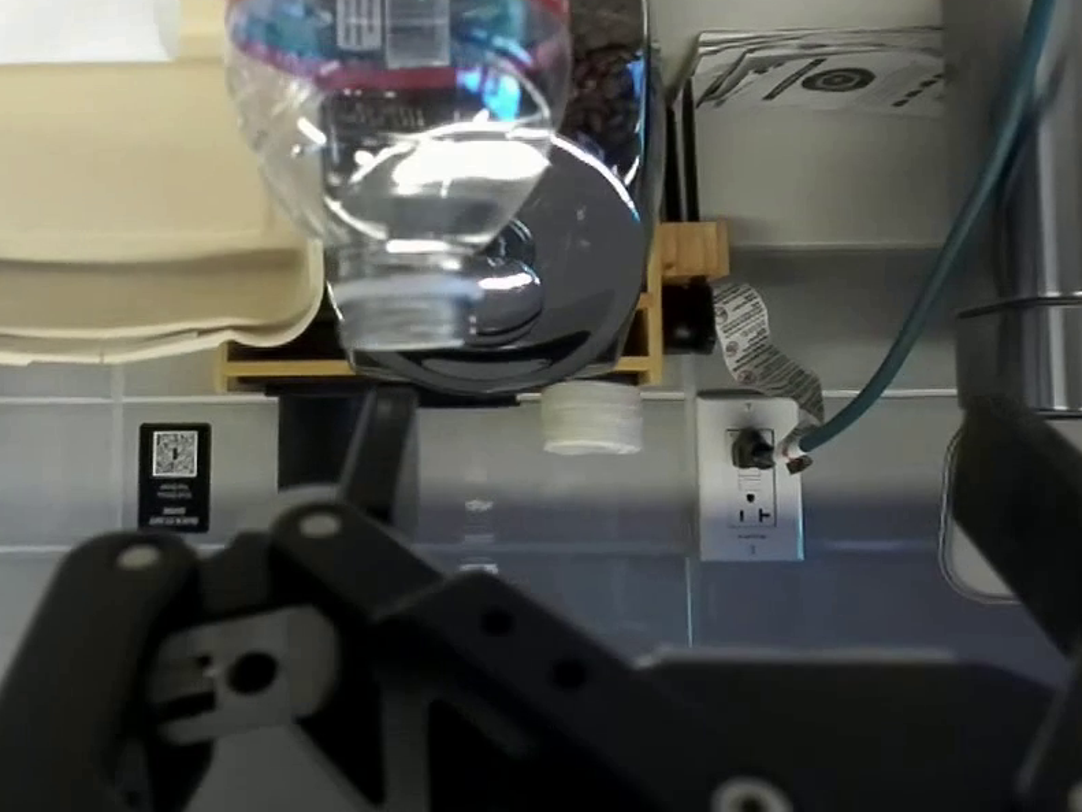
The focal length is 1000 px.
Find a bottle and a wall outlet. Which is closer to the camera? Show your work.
Bottle: at (398, 74), depth ≈ 16.2 cm
Wall outlet: at (751, 499), depth ≈ 67.2 cm
Compare the depths: 16.2 < 67.2
Answer: bottle
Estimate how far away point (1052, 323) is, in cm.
41.8
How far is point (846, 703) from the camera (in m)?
0.091
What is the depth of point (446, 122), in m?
0.168
